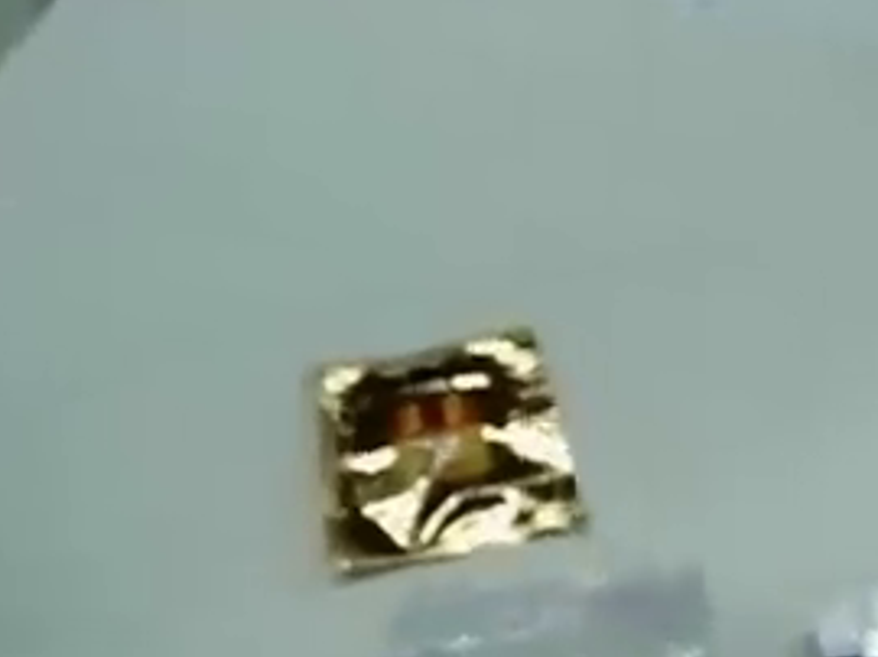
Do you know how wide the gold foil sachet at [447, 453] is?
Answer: approx. 2.4 inches
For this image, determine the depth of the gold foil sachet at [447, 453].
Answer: approx. 6.9 inches
